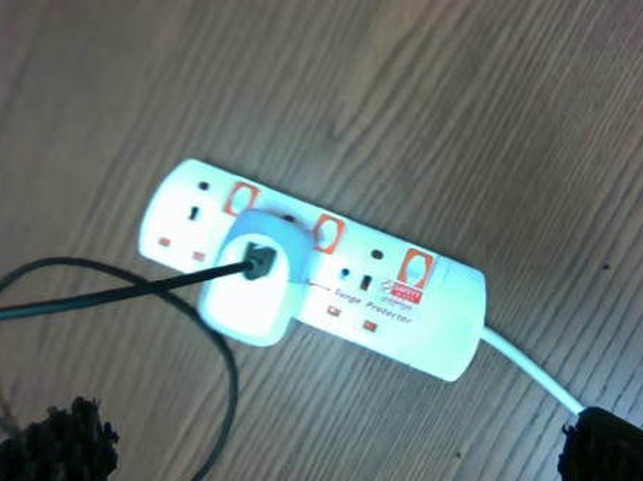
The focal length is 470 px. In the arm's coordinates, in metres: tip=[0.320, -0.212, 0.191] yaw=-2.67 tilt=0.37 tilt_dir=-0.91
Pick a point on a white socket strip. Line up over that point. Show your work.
White socket strip: at (392, 296)
Where the gripper would land: (372, 300)
Gap right in the picture ≈ 0.011 m
Gap up in the picture ≈ 0.002 m
Picture right, in the arm's axes = (cos(yaw), sin(yaw)) = (cos(-2.67), sin(-2.67)) = (-0.891, -0.454)
Picture up, in the arm's axes = (-sin(yaw), cos(yaw)) = (0.454, -0.891)
Move = gap right × picture right + gap up × picture up = 0.011 × (-0.891, -0.454) + 0.002 × (0.454, -0.891) = (-0.009, -0.007) m
New position = tip + move = (0.320, -0.212) + (-0.009, -0.007) = (0.311, -0.219) m
Distance to move = √((-0.009)² + (-0.007)²) = 0.011 m
Lined up already (within 0.02 m)? 0.011 < 0.02, so yes
